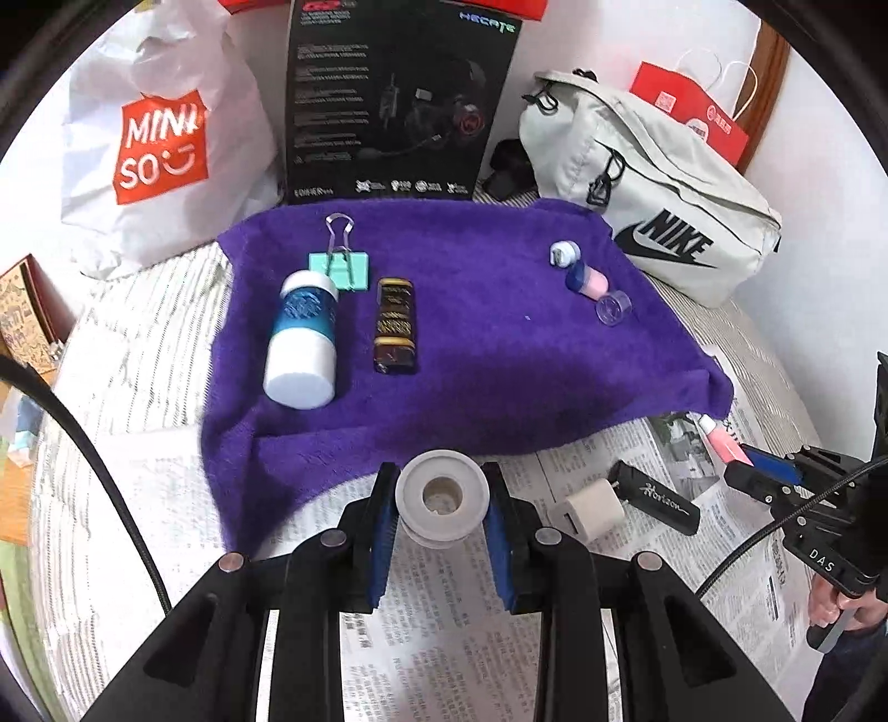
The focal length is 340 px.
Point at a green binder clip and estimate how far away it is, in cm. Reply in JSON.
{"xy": [339, 260], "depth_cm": 22.1}
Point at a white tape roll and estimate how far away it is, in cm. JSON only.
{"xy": [442, 497], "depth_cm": 11.1}
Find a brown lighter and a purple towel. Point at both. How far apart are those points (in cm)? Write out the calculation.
Brown lighter: at (394, 324), depth ≈ 20.5 cm
Purple towel: at (489, 355), depth ≈ 21.7 cm
Difference in the image plane ≈ 6.2 cm
Depth difference = 21.7 − 20.5 = 1.2 cm
Total distance = √(difference in the image plane² + depth difference²) = √(6.2² + 1.2²) = 6.3 cm
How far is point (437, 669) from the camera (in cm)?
11.4
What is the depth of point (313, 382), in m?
0.157
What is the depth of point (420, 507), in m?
0.098
